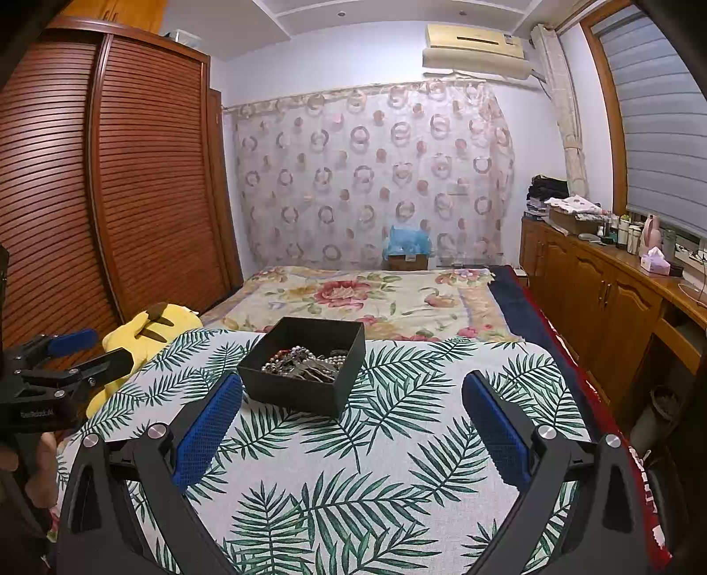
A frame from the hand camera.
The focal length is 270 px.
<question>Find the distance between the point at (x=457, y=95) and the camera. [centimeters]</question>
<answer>156.7 centimeters</answer>
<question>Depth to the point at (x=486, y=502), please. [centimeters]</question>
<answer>16.9 centimeters</answer>
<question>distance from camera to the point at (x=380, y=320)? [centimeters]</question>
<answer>103.5 centimeters</answer>
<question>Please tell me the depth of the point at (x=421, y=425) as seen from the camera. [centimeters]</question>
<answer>26.9 centimeters</answer>
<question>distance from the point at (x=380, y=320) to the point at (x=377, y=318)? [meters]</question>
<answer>0.025 meters</answer>
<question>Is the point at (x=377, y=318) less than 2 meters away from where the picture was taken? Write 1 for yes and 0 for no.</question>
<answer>1</answer>
